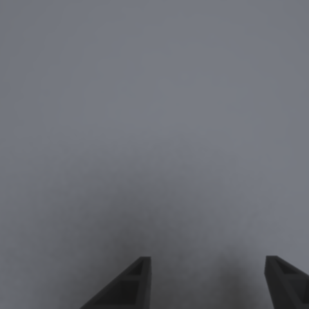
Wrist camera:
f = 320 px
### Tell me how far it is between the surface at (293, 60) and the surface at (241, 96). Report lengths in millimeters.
Going straight from the surface at (293, 60) to the surface at (241, 96) covers 31 millimeters.

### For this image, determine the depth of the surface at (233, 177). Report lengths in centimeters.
Relative to the camera, the surface at (233, 177) sits at a depth of 14.0 centimeters.

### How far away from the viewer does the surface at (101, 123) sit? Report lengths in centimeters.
The distance between the lens and the surface at (101, 123) is 14.7 centimeters.

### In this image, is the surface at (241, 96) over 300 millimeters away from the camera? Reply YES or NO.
NO

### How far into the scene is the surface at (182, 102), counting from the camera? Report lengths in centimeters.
The distance from the camera to the surface at (182, 102) is 14.7 centimeters.

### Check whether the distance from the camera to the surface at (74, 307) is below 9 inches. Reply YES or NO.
YES

